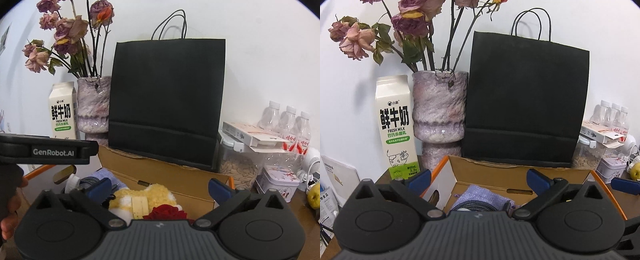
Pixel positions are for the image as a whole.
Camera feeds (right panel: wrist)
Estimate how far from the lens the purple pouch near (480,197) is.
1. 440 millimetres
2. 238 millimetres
2
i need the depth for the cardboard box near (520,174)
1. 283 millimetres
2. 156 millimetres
1
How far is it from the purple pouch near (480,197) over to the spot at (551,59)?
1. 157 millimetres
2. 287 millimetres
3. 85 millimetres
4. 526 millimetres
2
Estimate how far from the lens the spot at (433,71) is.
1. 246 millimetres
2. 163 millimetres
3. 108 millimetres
1
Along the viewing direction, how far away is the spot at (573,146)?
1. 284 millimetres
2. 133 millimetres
1
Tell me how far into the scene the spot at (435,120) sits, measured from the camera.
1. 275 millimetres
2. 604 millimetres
1
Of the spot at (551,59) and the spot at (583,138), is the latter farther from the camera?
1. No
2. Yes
2
